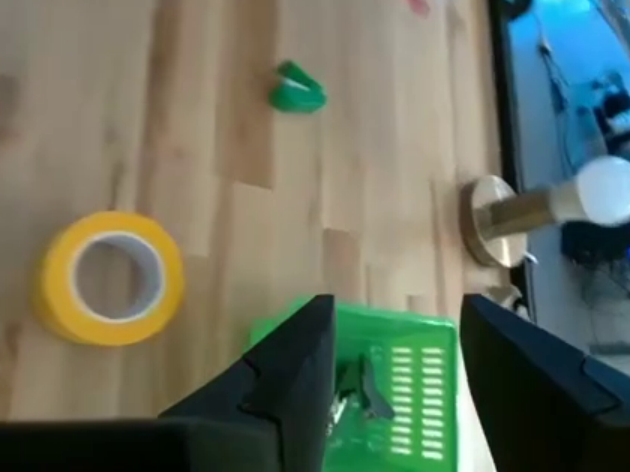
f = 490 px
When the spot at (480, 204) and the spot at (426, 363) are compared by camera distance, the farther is the spot at (480, 204).
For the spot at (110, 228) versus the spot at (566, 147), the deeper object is the spot at (566, 147).
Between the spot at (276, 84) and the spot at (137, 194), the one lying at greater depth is the spot at (276, 84).
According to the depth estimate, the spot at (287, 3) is 365 millimeters from the camera.
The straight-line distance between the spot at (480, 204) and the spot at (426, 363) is 195 millimeters.
